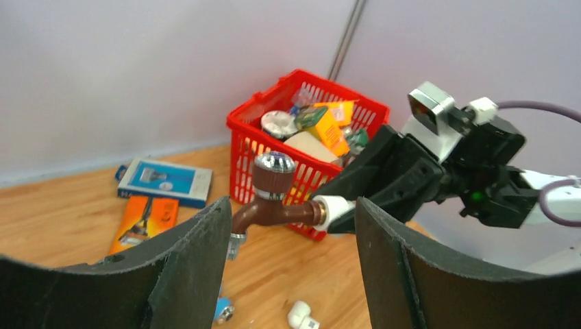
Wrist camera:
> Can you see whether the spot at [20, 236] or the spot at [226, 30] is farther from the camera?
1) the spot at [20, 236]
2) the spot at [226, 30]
2)
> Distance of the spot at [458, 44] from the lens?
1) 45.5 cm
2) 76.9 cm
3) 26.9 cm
2)
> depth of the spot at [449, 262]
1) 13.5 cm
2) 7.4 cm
2)
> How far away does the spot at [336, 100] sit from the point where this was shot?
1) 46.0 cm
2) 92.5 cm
2)
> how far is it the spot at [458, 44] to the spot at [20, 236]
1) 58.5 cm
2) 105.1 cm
2)
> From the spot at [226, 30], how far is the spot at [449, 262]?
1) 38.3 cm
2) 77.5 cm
2)
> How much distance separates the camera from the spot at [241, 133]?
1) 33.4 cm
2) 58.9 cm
2)
